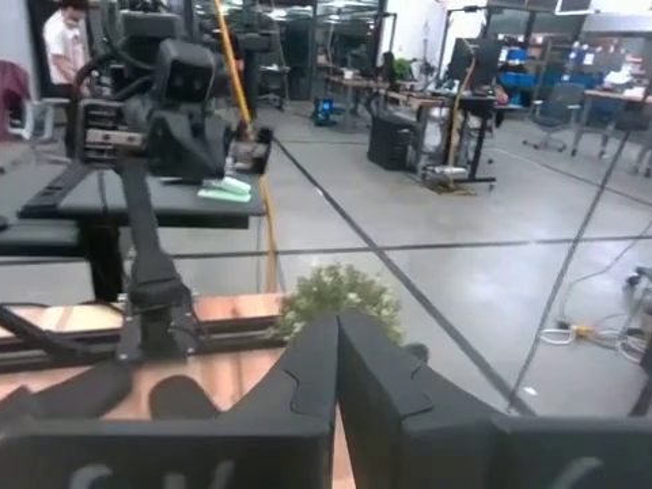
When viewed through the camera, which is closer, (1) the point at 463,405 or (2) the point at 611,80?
(1) the point at 463,405

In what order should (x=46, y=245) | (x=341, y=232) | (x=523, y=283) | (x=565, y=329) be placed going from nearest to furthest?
(x=46, y=245) < (x=565, y=329) < (x=523, y=283) < (x=341, y=232)

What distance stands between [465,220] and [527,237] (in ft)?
1.759

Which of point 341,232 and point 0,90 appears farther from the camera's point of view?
point 0,90

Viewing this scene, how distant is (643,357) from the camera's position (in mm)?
2354

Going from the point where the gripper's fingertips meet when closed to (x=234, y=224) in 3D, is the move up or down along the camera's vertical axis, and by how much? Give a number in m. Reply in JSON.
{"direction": "up", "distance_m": 0.065}

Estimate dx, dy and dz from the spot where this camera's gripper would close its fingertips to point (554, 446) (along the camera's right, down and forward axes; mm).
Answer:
(15, -3, -73)

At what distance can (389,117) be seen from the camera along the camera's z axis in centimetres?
544.4

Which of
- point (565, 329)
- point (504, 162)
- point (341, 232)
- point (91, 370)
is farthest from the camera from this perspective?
point (504, 162)

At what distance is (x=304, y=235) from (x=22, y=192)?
2373 mm

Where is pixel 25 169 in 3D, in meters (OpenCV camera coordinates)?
(-0.949, -0.238, 1.320)

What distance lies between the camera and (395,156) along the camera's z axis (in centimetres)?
540.7

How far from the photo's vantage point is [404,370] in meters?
0.073

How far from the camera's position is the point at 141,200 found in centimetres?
71.0

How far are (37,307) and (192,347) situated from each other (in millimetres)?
329

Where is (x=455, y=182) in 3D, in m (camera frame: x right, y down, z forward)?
(1.488, -0.714, 5.172)

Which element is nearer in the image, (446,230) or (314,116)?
(446,230)

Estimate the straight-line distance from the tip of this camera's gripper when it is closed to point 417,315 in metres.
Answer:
2.529

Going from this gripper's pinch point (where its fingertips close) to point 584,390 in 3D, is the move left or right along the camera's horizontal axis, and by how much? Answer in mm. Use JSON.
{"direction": "right", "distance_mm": 1211}

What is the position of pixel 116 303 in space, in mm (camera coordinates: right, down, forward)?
(-426, 120, 863)

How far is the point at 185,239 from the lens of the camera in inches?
123.97

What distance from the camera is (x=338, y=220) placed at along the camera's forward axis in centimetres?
379.9

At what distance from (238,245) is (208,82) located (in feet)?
9.123

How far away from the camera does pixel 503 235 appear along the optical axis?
150.51 inches

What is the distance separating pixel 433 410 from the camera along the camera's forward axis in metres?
0.060

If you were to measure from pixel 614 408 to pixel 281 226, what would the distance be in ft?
7.902

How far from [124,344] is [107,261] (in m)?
0.327
